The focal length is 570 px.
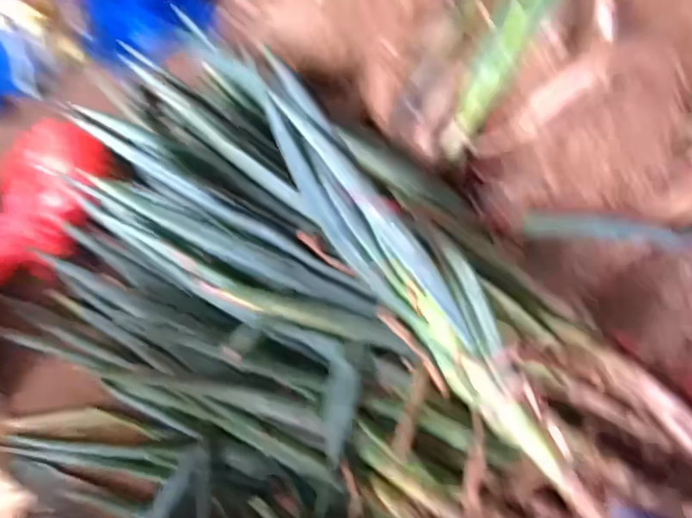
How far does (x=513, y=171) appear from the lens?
0.77 meters

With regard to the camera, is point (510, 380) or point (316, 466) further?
point (316, 466)

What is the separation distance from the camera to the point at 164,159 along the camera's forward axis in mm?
721

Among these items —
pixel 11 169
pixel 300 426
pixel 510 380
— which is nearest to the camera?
pixel 510 380

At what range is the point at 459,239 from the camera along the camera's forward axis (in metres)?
0.78

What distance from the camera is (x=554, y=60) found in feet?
2.33

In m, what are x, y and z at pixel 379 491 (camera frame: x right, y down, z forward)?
(0.041, 0.295, 0.698)

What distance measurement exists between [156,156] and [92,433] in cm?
40.4

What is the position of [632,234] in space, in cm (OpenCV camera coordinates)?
(34.2, -2.7, 69.6)

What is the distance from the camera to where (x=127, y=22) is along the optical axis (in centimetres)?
113.0

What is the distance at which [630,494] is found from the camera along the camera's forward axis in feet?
2.23

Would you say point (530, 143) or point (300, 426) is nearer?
point (300, 426)

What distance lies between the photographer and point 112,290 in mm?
780

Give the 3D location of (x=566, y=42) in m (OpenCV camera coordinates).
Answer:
(0.265, -0.259, 0.712)

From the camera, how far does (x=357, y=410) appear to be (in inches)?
26.16

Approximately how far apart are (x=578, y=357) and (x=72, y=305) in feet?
2.30

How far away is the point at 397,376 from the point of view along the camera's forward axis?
0.67m

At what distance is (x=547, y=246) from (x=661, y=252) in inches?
5.27

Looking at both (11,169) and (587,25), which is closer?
(587,25)

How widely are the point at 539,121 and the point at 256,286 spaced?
41.2 cm

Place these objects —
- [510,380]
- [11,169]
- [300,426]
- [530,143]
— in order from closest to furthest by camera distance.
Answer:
[510,380] → [300,426] → [530,143] → [11,169]

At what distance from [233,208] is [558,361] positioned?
1.482ft

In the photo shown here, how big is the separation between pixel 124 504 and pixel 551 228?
2.182ft
